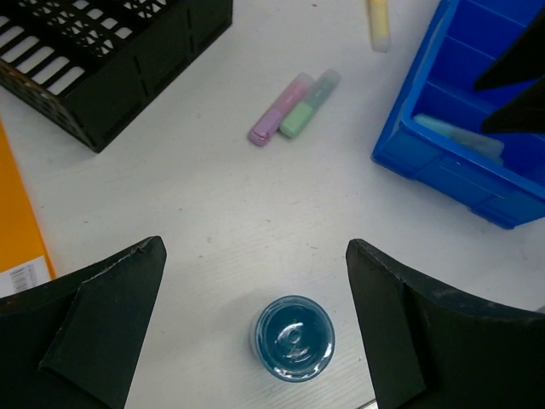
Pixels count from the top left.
Once the picture is rotated 180 degrees, which would have the larger top-origin y pixel value, the green marker at (x=308, y=104) or the small blue jar at (x=292, y=338)?

the green marker

If the arm drove the camera straight at either of the pink marker at (x=277, y=109) or the small blue jar at (x=292, y=338) at the same speed, which would leave less time to stop before impact?

the small blue jar

If they were exactly equal in size, which would fill less of the frame: the small blue jar at (x=292, y=338) or the pink marker at (x=277, y=109)?

the pink marker

From the camera's point of view, which way should the gripper move to reach the green marker at (x=308, y=104), right or left?

right

